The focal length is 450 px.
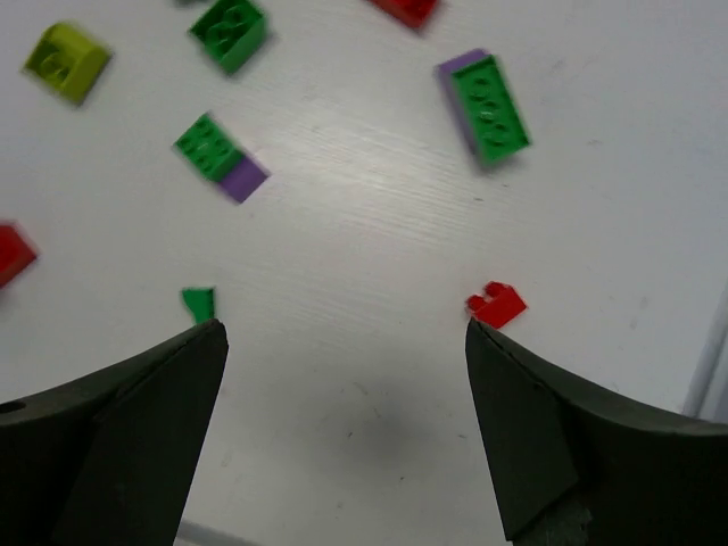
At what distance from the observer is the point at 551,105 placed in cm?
31.4

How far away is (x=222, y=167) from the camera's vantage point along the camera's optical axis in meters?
0.292

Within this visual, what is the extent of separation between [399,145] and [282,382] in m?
0.194

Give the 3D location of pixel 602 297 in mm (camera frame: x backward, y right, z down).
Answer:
(-321, 172, 13)

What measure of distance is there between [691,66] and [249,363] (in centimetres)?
38.1

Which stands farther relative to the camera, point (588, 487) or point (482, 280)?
point (482, 280)

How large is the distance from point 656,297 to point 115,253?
40.0 cm

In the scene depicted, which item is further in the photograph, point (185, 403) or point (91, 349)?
point (91, 349)

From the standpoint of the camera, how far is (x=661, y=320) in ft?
1.050

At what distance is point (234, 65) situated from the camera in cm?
31.2

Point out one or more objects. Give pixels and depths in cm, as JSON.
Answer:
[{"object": "small red brick", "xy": [497, 304], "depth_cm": 29.3}]

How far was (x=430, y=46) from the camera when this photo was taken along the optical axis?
0.315 metres

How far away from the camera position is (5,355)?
339mm

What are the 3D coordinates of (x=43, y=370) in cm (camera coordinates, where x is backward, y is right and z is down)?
(-33.8, -24.6, 7.0)

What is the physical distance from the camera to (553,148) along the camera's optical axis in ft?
1.036

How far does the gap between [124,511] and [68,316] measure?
1.000 feet

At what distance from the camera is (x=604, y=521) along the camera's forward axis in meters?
0.068

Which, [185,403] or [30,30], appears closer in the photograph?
[185,403]
